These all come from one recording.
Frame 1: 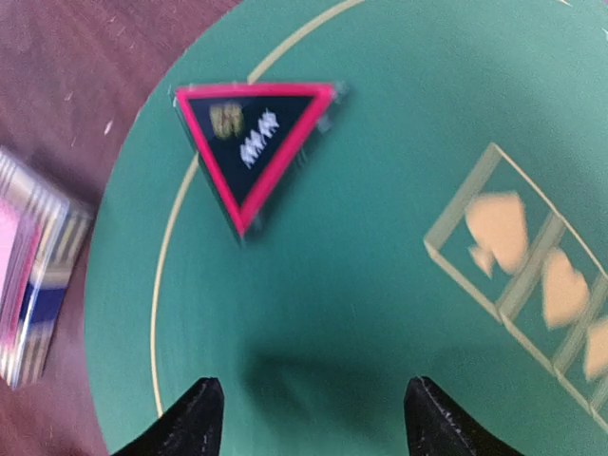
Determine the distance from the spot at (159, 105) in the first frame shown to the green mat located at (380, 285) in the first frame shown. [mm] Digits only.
114

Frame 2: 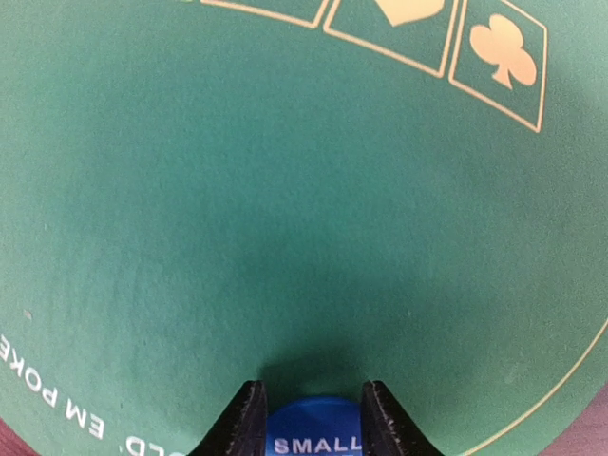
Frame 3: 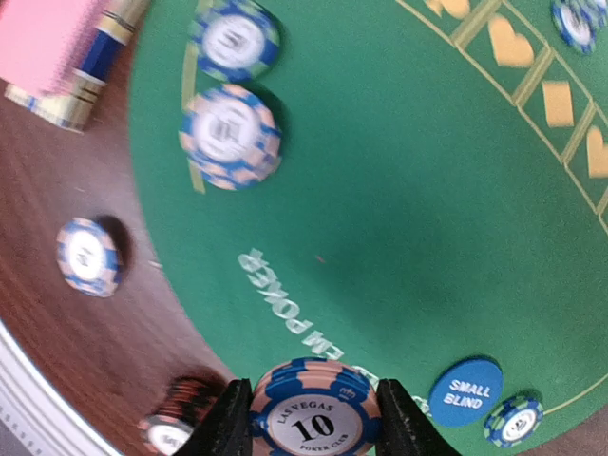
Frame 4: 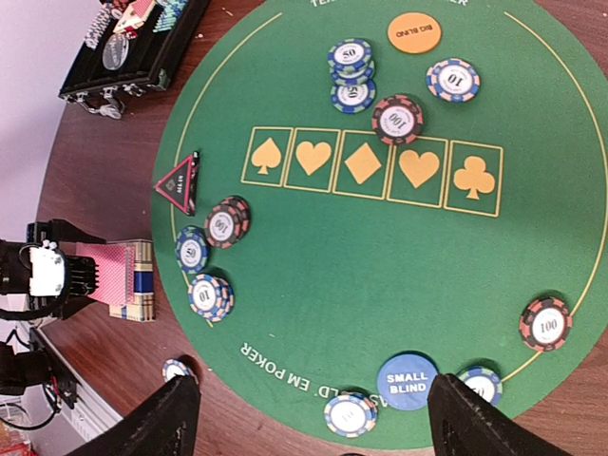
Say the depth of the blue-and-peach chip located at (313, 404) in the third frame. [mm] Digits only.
78

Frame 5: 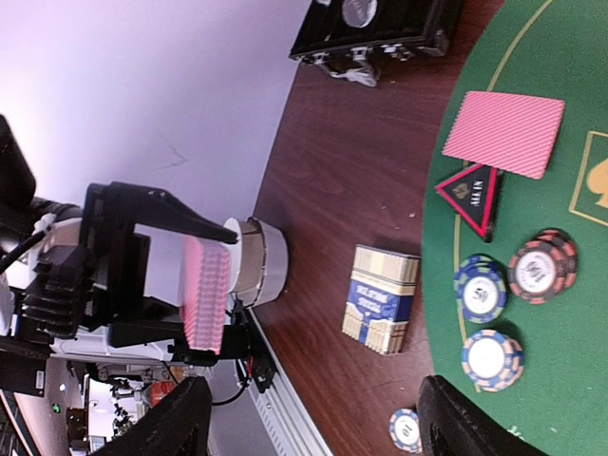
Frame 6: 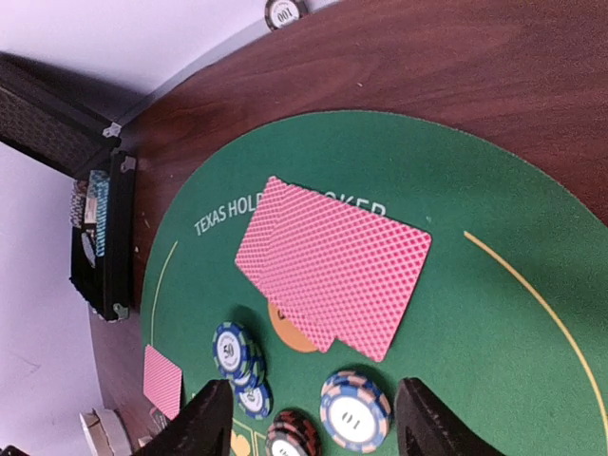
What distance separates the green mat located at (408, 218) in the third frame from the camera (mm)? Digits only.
149

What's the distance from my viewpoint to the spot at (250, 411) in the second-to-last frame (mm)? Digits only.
522

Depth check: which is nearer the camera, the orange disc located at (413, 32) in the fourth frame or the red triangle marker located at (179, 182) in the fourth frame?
orange disc

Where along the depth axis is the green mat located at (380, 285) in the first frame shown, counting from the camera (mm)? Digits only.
111

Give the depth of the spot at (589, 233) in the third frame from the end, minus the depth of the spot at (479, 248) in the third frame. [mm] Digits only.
34

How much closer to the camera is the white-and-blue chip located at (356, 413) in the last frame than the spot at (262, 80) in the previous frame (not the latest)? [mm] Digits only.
433

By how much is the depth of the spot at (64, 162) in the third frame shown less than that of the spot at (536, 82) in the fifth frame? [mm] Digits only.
28

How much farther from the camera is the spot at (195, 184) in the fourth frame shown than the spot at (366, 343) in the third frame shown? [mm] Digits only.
159

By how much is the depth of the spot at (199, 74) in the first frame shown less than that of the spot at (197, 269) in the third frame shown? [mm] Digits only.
33

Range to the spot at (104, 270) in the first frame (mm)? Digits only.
113

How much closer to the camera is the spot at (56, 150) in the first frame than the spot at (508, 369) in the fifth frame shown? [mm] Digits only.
46

